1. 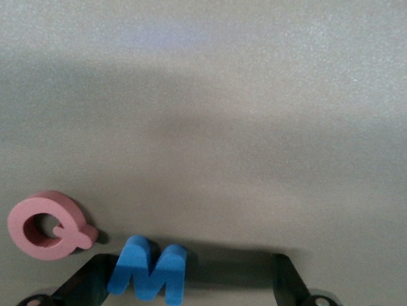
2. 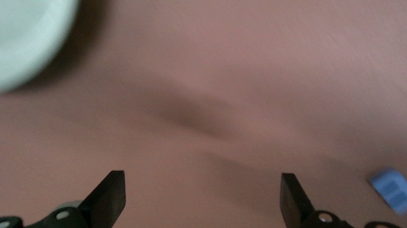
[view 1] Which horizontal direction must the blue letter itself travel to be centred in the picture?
Right.
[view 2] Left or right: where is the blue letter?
Right.
